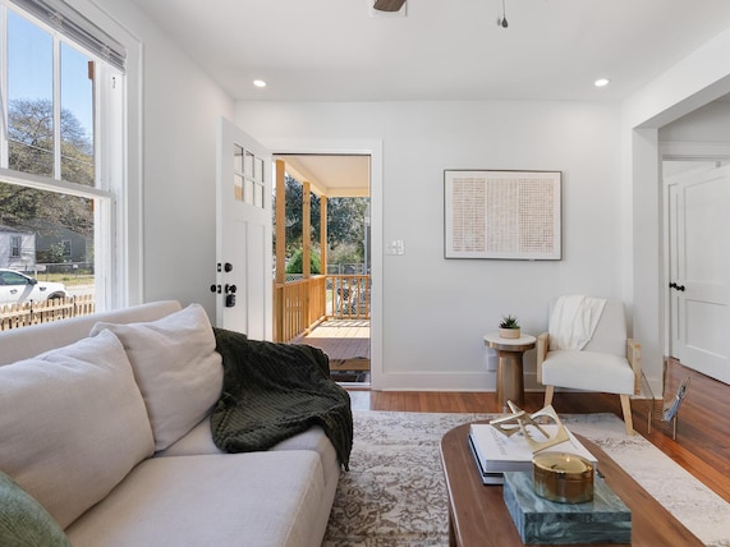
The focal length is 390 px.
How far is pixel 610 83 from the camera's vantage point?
114 inches

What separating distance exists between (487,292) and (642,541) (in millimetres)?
2459

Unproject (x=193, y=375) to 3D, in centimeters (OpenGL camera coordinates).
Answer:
(-69, -41, -160)

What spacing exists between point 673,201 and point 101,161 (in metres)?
5.02

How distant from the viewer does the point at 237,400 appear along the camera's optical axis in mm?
1735

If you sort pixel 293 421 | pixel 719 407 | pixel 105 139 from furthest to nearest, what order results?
pixel 719 407, pixel 105 139, pixel 293 421

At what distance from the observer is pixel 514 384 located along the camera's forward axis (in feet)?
9.52

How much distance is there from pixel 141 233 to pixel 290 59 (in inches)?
58.5

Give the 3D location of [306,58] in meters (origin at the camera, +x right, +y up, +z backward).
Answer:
(-0.39, 1.42, -2.61)

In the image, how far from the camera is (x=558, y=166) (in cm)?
324

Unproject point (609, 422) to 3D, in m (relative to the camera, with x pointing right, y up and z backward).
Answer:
(1.67, -1.02, -2.64)

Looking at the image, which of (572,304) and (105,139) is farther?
(572,304)

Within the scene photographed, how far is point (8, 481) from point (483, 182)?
3.19 m

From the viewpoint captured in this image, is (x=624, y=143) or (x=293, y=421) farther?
(x=624, y=143)

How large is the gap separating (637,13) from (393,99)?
5.55 feet

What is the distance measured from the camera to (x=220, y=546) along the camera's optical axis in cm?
90

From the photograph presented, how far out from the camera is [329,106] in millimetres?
3307

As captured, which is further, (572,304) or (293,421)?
(572,304)

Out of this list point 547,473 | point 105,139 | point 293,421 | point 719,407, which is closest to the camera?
point 547,473

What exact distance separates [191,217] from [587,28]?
2680 mm

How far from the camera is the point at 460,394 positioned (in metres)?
3.21

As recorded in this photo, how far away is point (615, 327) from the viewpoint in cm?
288

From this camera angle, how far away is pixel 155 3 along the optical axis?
2.09 meters
